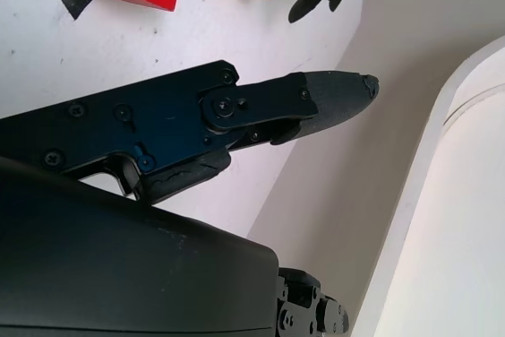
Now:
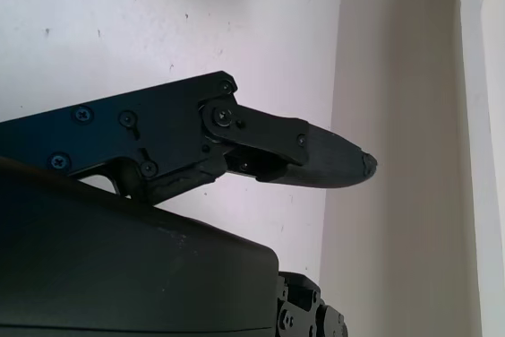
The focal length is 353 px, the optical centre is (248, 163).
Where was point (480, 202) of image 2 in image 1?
[371, 296]
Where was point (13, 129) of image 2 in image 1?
on the gripper
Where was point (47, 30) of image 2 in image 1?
[13, 51]
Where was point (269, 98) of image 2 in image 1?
hidden
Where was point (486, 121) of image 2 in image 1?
[406, 229]
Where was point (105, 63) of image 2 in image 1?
[58, 85]
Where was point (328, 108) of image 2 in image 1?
[281, 163]
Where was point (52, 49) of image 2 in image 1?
[12, 66]
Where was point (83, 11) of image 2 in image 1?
[54, 41]
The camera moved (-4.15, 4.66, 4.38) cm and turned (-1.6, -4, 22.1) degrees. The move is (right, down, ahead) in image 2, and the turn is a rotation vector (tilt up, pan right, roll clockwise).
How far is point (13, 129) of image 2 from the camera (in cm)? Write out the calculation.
In image 1: it moves with the camera, so can't triangulate
Estimated depth ≈ 6.7 cm
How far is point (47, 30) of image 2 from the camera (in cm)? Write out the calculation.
In image 1: (13, 51)
Lens distortion: small
With the camera's turn undone = (13, 51) rotated by (1.6, 4, -22.1) degrees = (20, 134)
Parallax in y = 134 − 30 = 104 px
Pixels from centre = 134 − 163 = -29 px
Depth = (focal length × move down − pixels from centre × move ahead) ÷ parallax = (353 × 4.66 − (-29) × 4.38) ÷ 104 = (1644.98 − (-127.02)) ÷ 104 = 1772 ÷ 104 = 17.0 cm
